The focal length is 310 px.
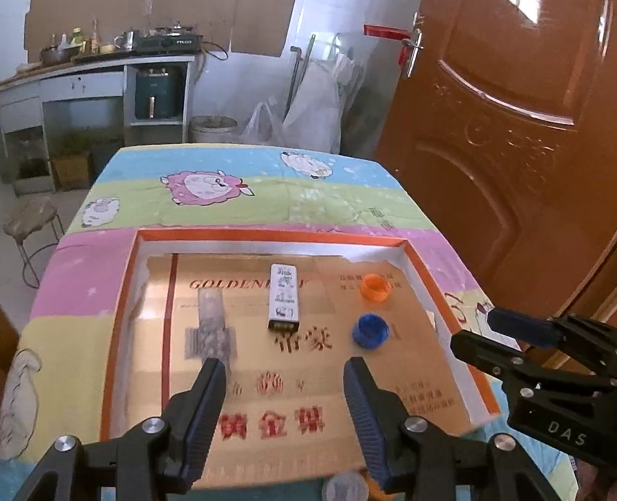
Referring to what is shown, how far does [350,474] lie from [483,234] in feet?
2.16

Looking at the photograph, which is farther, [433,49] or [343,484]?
[433,49]

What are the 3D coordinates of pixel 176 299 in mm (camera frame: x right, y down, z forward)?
(-115, 42, 252)

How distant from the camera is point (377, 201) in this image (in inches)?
19.71

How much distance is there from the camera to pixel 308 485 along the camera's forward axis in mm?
161

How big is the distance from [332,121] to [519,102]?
3.125ft

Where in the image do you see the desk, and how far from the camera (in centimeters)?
[239,195], 41.8 centimeters

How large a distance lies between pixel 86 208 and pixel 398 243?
399 mm

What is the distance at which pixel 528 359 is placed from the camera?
126mm

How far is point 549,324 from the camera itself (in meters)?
0.16

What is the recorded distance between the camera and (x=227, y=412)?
190 mm

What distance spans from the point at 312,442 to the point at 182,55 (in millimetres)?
1551

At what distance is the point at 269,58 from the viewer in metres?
1.69

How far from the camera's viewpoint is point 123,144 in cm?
142.7

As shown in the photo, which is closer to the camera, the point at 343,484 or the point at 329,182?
the point at 343,484

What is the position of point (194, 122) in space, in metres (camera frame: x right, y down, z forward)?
(-0.667, -0.788, 1.667)

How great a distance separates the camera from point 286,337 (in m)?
0.25

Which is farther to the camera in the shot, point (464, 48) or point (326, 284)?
point (464, 48)
